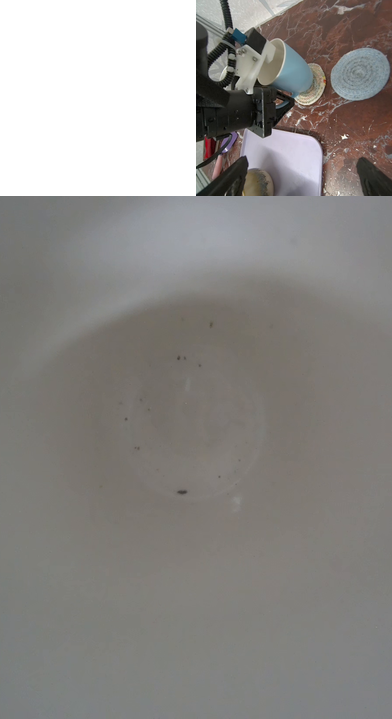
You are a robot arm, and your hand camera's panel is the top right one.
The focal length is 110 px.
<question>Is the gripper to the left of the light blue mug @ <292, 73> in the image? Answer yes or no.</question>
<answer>No</answer>
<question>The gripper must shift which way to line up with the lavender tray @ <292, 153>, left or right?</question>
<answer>Left</answer>
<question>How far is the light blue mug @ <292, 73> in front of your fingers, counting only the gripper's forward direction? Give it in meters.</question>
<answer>0.132 m</answer>
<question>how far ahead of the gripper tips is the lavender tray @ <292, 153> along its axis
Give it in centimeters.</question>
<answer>13.4 cm</answer>
